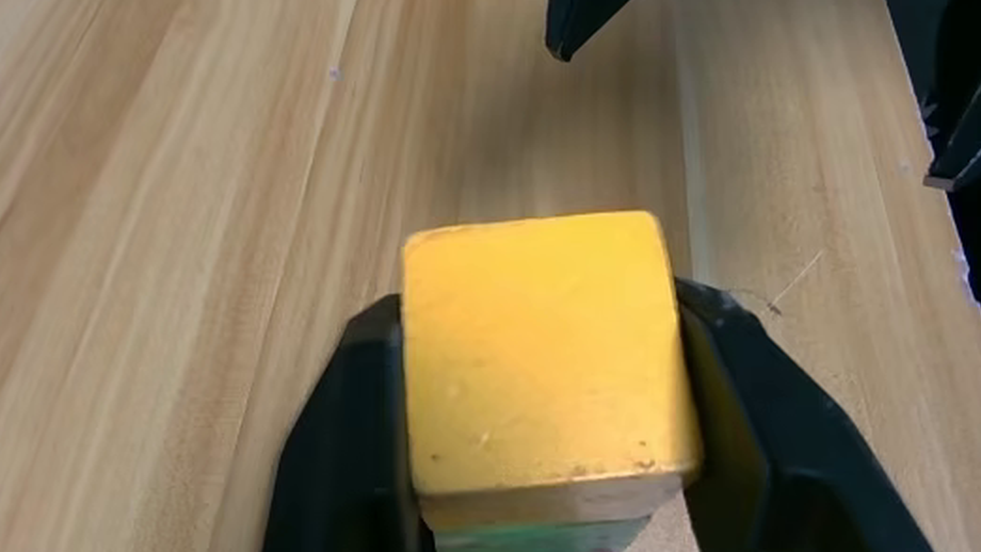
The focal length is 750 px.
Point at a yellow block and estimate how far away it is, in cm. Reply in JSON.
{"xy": [550, 409], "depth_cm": 10.1}
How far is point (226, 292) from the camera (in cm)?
24.6
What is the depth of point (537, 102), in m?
0.29
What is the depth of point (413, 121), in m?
0.28
